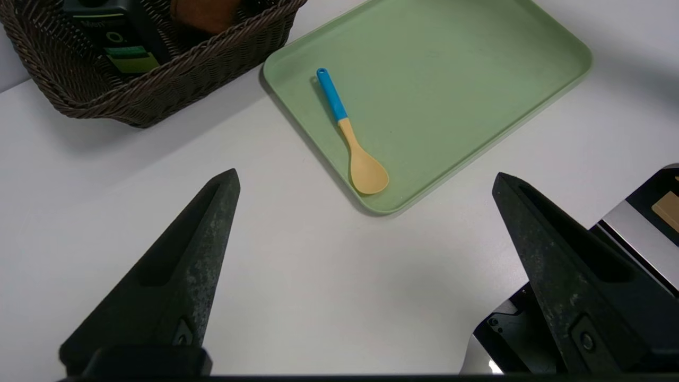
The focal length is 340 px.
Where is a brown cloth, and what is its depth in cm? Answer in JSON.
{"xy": [208, 15], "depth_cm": 40.5}
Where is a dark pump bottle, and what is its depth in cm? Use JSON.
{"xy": [114, 20], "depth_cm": 35.5}
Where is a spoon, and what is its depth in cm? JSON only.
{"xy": [368, 173], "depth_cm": 39.8}
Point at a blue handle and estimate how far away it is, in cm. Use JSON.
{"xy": [321, 73], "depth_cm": 43.0}
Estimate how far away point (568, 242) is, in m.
0.091
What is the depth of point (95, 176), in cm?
41.0
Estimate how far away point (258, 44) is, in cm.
41.0
